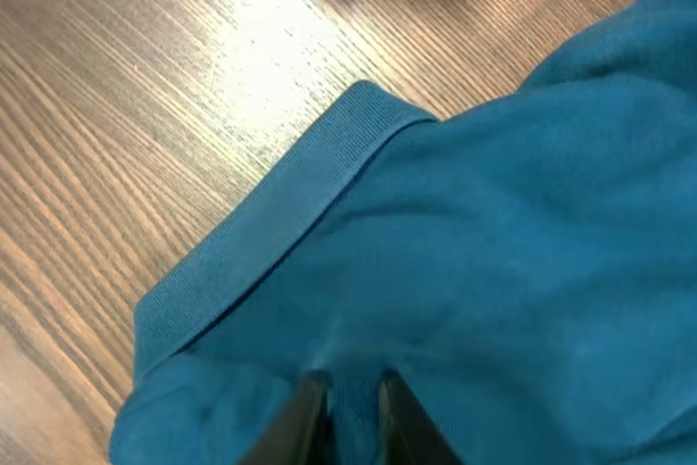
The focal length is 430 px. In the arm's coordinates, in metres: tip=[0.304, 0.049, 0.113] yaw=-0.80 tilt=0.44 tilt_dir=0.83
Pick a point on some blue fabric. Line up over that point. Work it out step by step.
Blue fabric: pixel (516, 251)
Going straight down, the gripper lands at: (359, 306)
Offset right in the picture ≈ 0.072 m
Offset up in the picture ≈ 0.028 m
Picture right, in the arm's axes = (cos(yaw), sin(yaw)) = (cos(-0.80), sin(-0.80)) = (0.697, -0.717)
Picture up, in the arm's axes = (-sin(yaw), cos(yaw)) = (0.717, 0.697)
Move = offset right × picture right + offset up × picture up = 0.072 × (0.697, -0.717) + 0.028 × (0.717, 0.697) = (0.070, -0.032) m
Target = tip + move = (0.304, 0.049) + (0.070, -0.032) = (0.374, 0.017) m
Distance to move = √(0.070² + (-0.032)²) = 0.077 m
Lined up already (within 0.02 m)? 0.077 ≥ 0.02, so no
